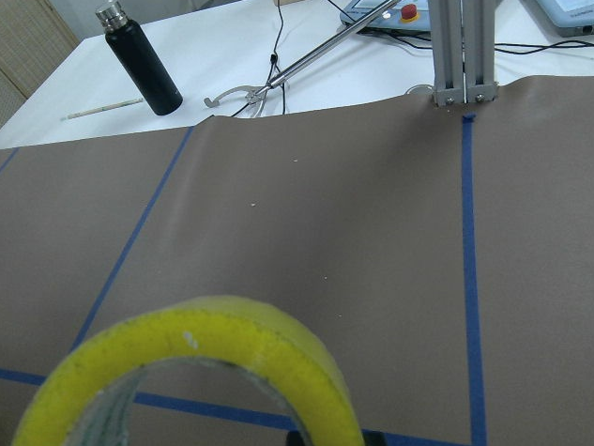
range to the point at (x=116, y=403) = 12.2 cm
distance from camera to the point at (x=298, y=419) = 11.5 cm
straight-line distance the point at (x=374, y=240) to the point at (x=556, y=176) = 18.1 cm
